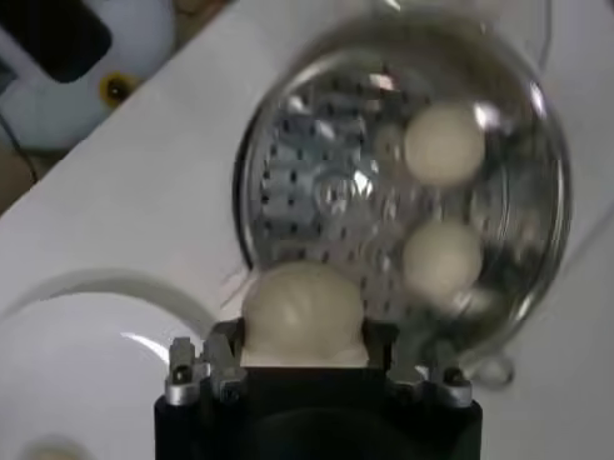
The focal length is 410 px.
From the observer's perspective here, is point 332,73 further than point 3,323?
No

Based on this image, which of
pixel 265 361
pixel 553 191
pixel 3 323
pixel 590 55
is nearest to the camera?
pixel 265 361

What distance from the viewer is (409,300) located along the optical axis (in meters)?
0.411

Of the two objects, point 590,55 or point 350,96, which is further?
point 590,55

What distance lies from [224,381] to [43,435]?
0.453 metres

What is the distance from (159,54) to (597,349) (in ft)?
3.502

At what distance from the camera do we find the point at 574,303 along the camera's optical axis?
0.654 metres

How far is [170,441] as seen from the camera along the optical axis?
0.408 ft

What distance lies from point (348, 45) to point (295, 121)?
7.9 centimetres

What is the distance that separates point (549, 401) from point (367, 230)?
0.484m

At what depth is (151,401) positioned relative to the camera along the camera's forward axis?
0.486 meters

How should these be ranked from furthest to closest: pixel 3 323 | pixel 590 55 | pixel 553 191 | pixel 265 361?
1. pixel 590 55
2. pixel 3 323
3. pixel 553 191
4. pixel 265 361

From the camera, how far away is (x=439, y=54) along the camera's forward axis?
0.380m

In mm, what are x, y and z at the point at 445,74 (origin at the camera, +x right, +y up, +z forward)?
(134, 151, 403)

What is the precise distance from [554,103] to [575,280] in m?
0.272

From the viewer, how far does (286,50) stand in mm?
521

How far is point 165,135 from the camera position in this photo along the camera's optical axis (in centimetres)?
48.4

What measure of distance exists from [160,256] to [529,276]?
1.284 feet

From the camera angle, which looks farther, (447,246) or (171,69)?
(171,69)

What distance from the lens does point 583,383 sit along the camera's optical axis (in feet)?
2.184

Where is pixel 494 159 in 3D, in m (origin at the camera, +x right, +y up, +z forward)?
(0.193, 0.073, 0.432)

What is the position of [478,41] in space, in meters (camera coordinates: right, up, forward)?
(0.143, 0.158, 0.350)

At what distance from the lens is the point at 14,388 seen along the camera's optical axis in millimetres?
438
